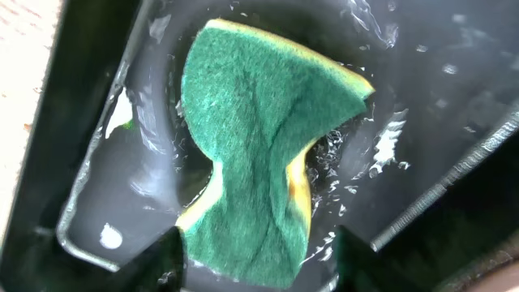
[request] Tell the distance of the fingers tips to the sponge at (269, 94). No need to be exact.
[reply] 5 cm
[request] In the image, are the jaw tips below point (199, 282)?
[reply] no
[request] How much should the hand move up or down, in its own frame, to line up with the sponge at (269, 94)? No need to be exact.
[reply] up by 5 cm
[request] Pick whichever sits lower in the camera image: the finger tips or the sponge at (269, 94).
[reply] the finger tips
